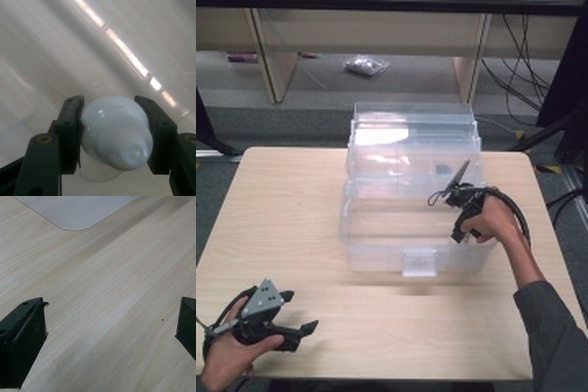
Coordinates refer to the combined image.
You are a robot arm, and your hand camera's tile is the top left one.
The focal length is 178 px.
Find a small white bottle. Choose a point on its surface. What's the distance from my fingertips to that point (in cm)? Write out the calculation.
Where the fingertips would meet: at (105, 108), depth ≈ 11.2 cm
Small white bottle: at (114, 135), depth ≈ 6.8 cm
Ahead = object depth − fingertip depth = 6.8 − 11.2 = -4.4 cm
Right of the fingertips ≈ 0.0 cm
Down from the fingertips ≈ 0.8 cm
Straight-line distance = √(ahead² + right² + down²) = √((-4.4)² + 0.0² + 0.8²) = 4.5 cm
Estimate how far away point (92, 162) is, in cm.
16.2
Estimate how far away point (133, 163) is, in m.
0.064
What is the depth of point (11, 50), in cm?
14.7
